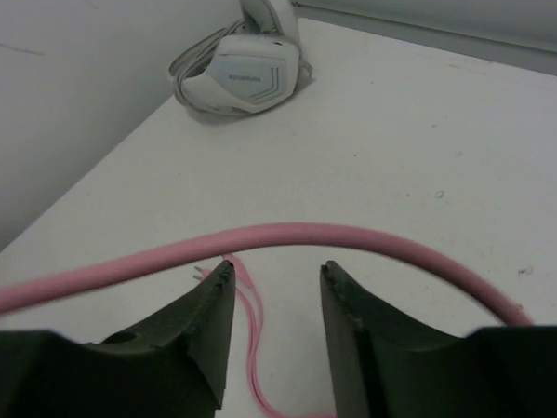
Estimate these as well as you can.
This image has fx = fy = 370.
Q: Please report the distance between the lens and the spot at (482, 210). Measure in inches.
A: 11.5 inches
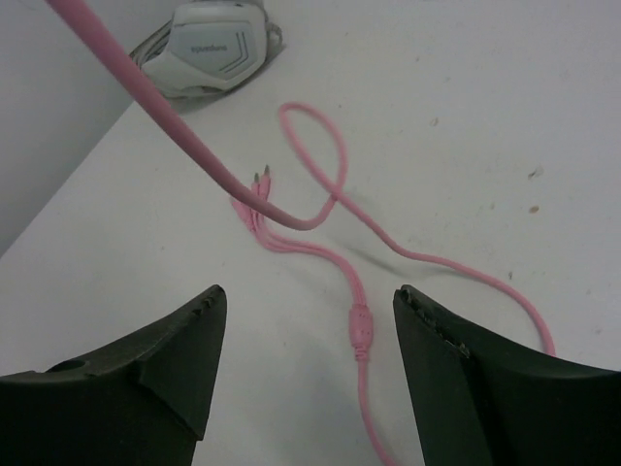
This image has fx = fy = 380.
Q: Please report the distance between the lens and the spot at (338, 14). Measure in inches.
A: 17.4 inches
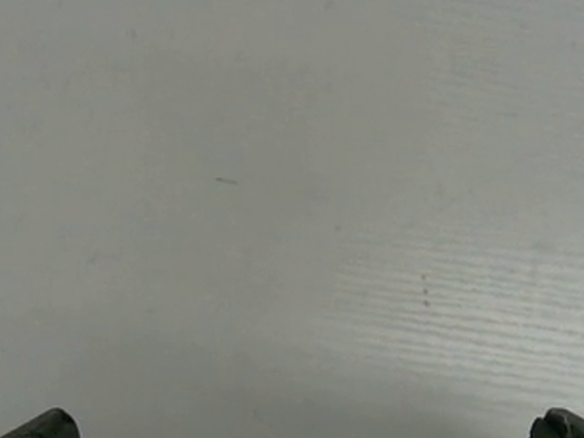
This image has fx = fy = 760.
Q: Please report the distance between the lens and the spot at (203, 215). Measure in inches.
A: 12.8 inches
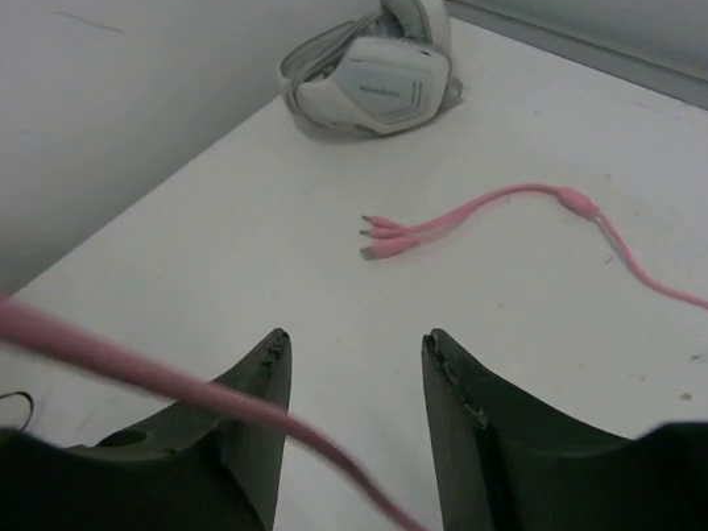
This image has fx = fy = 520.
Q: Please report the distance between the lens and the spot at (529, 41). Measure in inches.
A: 22.4 inches
